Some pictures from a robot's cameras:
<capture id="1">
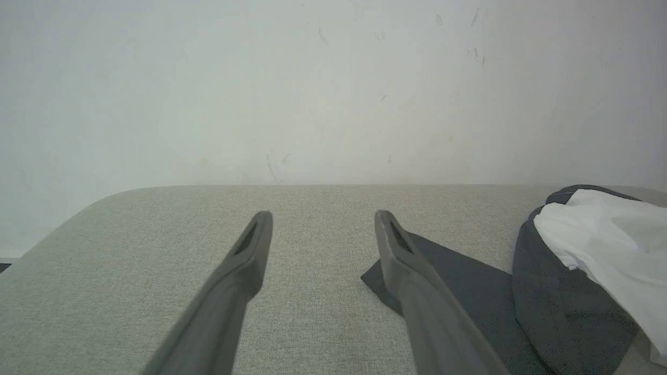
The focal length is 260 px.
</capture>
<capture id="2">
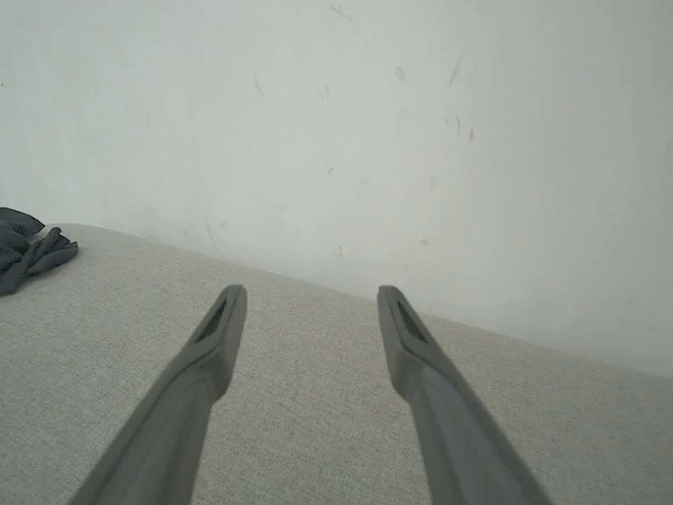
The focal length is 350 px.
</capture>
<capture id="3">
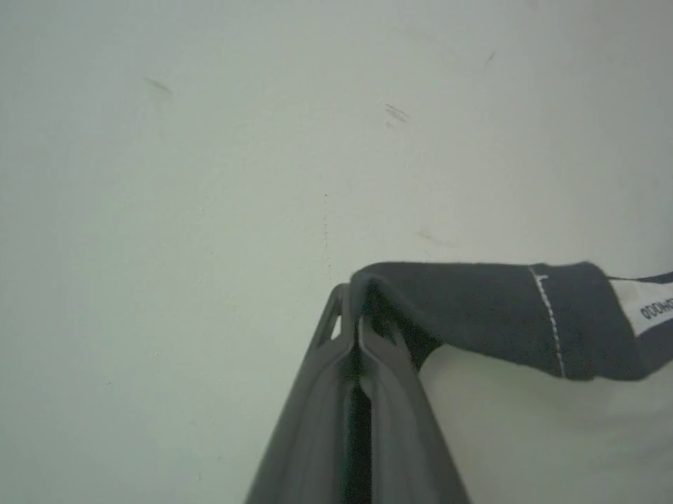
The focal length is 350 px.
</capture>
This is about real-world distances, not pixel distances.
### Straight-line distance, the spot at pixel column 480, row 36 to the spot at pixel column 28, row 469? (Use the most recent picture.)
Around 13.8 in, point to point.

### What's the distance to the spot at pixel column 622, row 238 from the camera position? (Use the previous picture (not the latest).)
I'd say 16.5 in.

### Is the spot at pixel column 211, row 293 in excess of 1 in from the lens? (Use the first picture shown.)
Yes

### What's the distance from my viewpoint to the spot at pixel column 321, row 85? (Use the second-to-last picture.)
The spot at pixel column 321, row 85 sits about 18.1 in away.

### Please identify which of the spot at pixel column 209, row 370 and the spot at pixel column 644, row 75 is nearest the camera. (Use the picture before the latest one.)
It looks like the spot at pixel column 209, row 370 is nearer.

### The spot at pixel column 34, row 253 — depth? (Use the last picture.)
That's 7.2 in.

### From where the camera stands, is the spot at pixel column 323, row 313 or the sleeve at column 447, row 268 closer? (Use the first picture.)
The nearer one is the spot at pixel column 323, row 313.

